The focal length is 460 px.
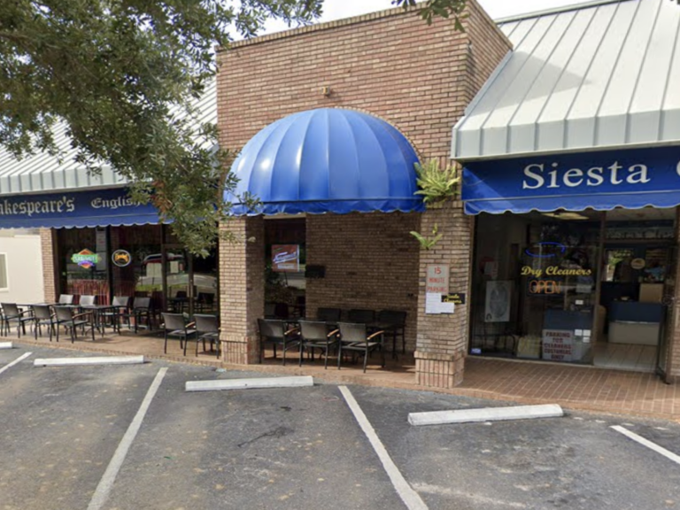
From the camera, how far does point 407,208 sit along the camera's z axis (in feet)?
22.0

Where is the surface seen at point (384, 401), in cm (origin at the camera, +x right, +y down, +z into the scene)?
(62, 210, 666)

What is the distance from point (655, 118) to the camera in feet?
18.3

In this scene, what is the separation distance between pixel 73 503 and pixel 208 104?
786 centimetres

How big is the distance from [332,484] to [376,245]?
5.51 metres

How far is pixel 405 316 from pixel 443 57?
4629 mm

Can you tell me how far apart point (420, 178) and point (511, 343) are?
4.21 meters

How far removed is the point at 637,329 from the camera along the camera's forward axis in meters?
9.81

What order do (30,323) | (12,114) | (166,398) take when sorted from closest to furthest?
(12,114) < (166,398) < (30,323)

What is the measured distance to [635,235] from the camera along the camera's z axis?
8616mm

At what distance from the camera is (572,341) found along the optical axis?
28.2ft

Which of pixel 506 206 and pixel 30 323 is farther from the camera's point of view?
pixel 30 323

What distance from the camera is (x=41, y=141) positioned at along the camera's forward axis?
696 cm

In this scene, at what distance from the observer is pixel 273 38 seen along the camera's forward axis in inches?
304

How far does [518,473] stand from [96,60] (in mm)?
5668

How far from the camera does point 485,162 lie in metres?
6.55

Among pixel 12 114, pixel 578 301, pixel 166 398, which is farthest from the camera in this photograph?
pixel 578 301

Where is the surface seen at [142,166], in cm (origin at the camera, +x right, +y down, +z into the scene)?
(-192, -85, 431)

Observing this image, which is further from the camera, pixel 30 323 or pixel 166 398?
pixel 30 323

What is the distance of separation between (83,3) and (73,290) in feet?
36.1

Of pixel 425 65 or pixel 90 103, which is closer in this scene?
pixel 90 103

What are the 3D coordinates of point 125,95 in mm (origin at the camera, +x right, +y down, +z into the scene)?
(-2083, -1548, 4300)

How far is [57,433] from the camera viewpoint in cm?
546
